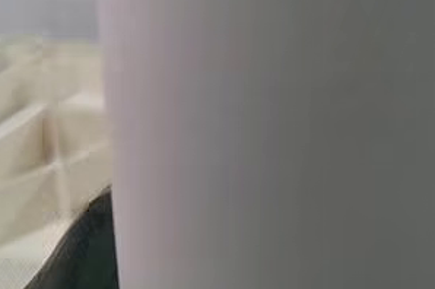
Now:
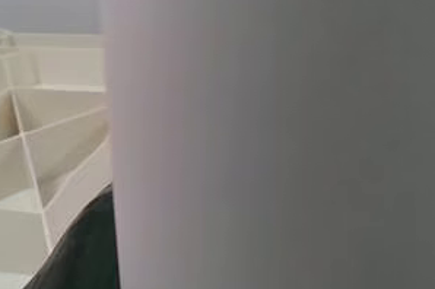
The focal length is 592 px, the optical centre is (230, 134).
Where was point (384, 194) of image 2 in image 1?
out of view
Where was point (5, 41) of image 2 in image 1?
[43, 49]
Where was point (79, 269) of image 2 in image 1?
on the gripper
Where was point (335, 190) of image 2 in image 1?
out of view
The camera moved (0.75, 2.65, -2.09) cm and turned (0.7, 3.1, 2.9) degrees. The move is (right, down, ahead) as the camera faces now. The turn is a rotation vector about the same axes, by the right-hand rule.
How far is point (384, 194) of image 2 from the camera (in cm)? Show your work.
In image 1: out of view, so can't triangulate
Depth ≈ 5.3 cm
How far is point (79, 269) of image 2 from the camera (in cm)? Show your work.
In image 1: it moves with the camera, so can't triangulate
Depth ≈ 6.6 cm
